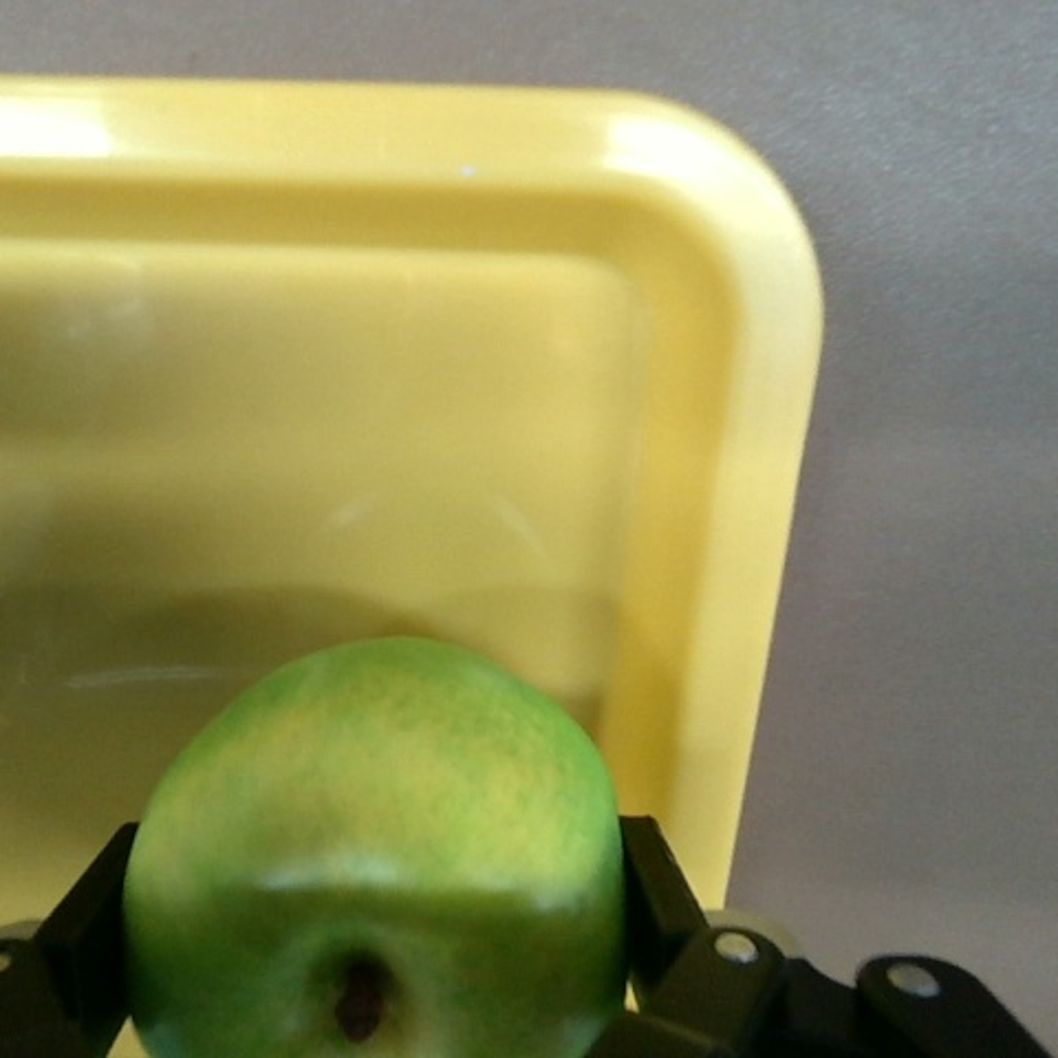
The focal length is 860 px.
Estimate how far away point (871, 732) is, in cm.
18.8
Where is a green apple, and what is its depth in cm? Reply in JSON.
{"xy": [382, 851], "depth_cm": 10.9}
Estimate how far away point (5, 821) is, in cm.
20.0
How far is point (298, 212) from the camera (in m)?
0.145
